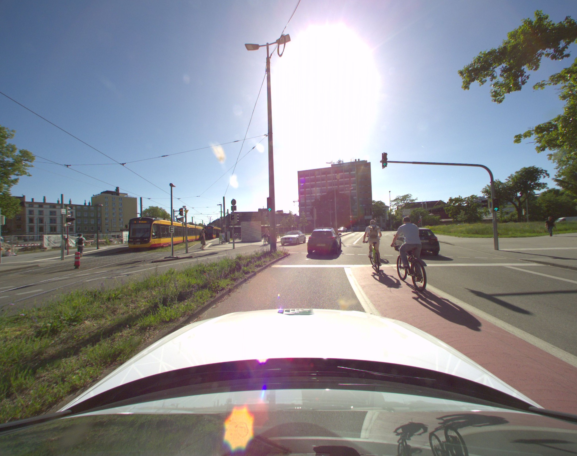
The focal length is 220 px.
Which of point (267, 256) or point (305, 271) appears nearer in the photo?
point (305, 271)

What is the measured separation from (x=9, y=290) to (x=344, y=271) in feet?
34.4

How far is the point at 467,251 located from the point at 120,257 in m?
23.3

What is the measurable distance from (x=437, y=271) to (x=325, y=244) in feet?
18.6

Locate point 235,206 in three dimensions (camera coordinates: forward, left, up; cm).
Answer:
(2017, 534, 190)

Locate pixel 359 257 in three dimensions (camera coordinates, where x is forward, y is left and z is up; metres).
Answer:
(11.02, -3.43, -1.57)

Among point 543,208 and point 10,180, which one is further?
point 543,208

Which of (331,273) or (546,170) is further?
(546,170)

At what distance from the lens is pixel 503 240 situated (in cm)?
1776

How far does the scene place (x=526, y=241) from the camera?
52.6 ft

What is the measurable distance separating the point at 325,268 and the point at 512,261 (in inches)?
314

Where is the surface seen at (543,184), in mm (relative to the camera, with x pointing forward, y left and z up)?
(38548, -44773, 7399)

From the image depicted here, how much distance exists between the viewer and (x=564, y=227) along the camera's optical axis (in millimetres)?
26129

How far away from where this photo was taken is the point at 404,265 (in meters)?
5.73

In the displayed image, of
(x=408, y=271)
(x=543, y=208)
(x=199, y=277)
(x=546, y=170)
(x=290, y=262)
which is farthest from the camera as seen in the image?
(x=543, y=208)

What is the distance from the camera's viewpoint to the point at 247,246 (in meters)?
22.2

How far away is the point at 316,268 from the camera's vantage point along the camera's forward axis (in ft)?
27.4

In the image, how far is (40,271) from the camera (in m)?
10.5

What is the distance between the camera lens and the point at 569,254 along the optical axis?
9.97 meters

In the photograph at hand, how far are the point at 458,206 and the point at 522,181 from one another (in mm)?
42328

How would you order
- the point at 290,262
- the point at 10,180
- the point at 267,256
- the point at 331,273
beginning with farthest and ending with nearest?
the point at 10,180
the point at 267,256
the point at 290,262
the point at 331,273

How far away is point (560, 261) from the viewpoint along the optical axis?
27.6 feet

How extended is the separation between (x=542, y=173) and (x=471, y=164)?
40.3m
